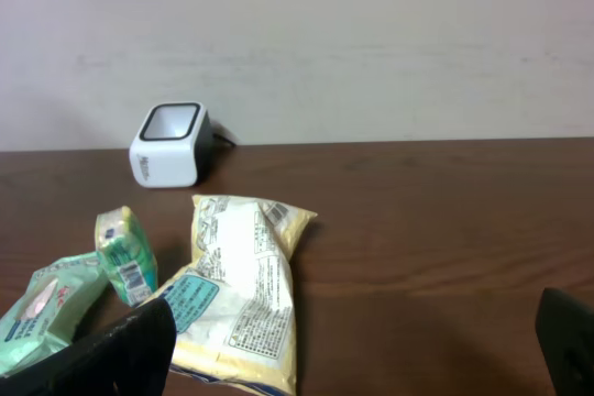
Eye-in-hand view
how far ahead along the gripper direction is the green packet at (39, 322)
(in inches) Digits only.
5.0

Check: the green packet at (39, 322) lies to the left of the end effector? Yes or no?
Yes.

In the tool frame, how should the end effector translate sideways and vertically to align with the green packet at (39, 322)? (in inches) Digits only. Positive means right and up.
(-9.1, -4.9)

